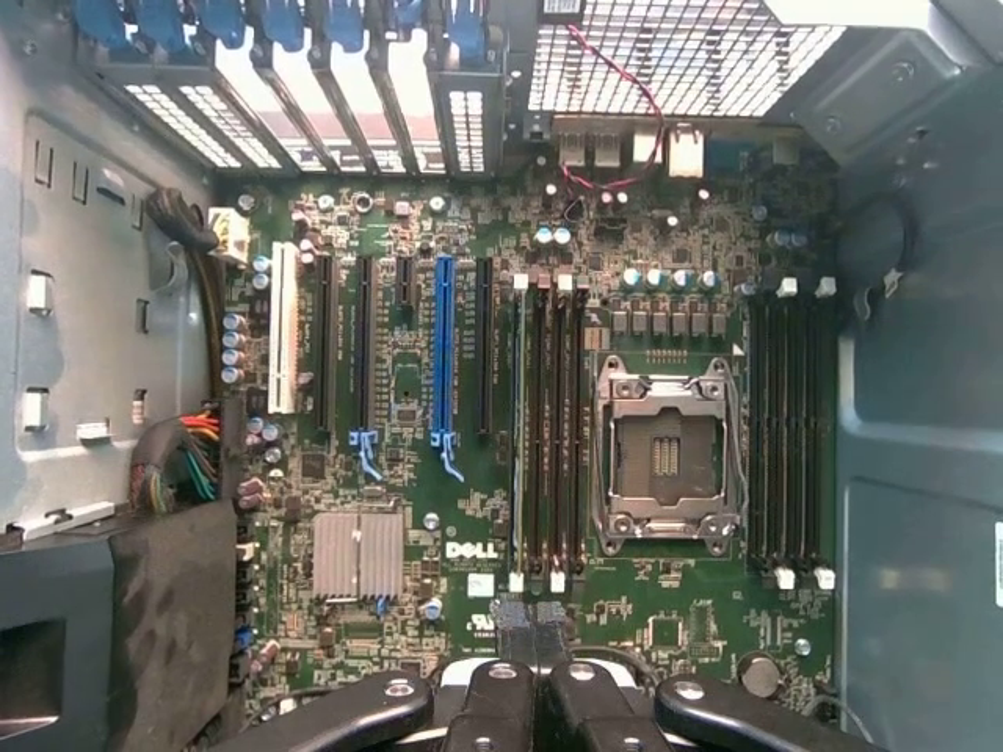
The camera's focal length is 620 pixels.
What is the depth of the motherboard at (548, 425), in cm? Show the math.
Actual size ≈ 30.3 cm
Opposite edges: (248, 427), (831, 425)
Apparent size = √((831 - 248)² + (427 - 425)²) = 583 px
Distance = focal length × actual size / apparent size = 620 × 30.3 / 583 = 32.2 cm
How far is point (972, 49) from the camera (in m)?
0.196
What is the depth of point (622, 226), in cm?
31.7
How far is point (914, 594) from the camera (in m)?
0.266
